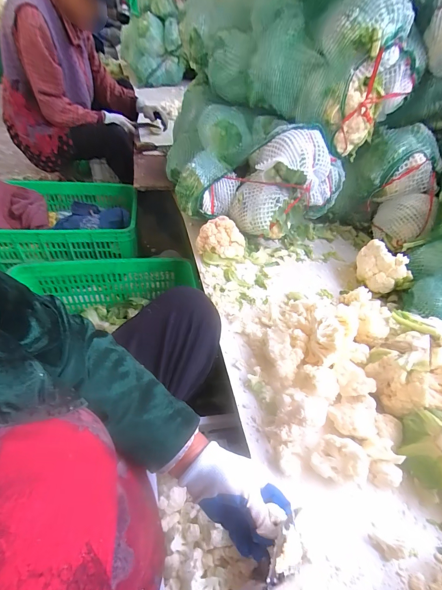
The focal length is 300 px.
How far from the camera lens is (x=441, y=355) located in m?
0.55

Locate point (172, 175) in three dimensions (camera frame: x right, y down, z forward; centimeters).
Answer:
(-16.9, -38.2, 112.1)

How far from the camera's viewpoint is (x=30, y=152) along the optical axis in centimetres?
147.9

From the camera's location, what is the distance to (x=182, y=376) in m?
0.52

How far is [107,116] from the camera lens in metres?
1.45

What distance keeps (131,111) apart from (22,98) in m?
0.46

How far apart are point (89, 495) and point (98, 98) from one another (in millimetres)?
1846

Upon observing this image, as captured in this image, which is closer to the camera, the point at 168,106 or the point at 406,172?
the point at 406,172

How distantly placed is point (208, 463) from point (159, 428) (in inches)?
2.84

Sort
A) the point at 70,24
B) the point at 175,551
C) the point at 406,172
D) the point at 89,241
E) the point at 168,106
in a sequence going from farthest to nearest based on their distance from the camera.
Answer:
the point at 168,106 > the point at 70,24 > the point at 89,241 > the point at 406,172 > the point at 175,551

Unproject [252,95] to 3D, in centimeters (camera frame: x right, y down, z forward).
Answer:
(8.2, -51.5, 93.8)

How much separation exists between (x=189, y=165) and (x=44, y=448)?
2.610 ft

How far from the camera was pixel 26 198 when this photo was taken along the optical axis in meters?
1.17

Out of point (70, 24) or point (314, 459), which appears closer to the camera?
point (314, 459)

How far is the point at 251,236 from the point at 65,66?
3.791ft

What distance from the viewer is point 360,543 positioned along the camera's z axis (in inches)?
15.65

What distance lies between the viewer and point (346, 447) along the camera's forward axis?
44.0 cm

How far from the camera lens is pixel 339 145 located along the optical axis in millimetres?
893

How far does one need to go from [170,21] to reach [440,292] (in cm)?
202.8

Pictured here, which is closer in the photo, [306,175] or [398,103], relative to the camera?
[306,175]

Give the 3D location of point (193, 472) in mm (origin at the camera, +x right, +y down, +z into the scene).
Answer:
(-34, 215, 326)

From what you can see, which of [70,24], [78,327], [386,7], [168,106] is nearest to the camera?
[78,327]

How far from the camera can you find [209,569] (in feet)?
1.38
